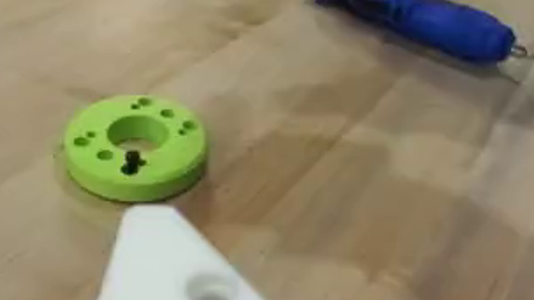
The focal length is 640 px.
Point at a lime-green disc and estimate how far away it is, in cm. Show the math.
Location: (145, 124)
Edges: (64, 149), (207, 149)
Apparent size = 207 - 64 = 143 px
Real size: about 8.5 cm
Depth = focal length * real size / apparent size = 640 * 8.5 / 143 = 38.0 cm
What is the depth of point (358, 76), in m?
0.539
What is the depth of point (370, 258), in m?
0.380
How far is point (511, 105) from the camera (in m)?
0.544
